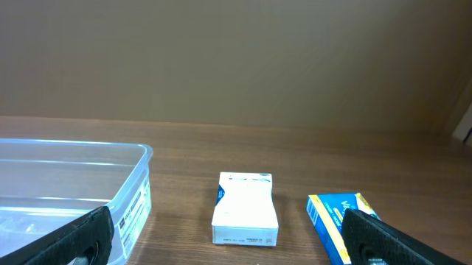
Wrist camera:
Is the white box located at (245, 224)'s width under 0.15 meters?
yep
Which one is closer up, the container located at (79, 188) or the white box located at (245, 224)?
From the camera's viewpoint, the closer of the container located at (79, 188) and the white box located at (245, 224) is the white box.
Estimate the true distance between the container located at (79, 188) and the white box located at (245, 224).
Going straight from the container located at (79, 188) to the white box located at (245, 224) covers 28.6 centimeters.
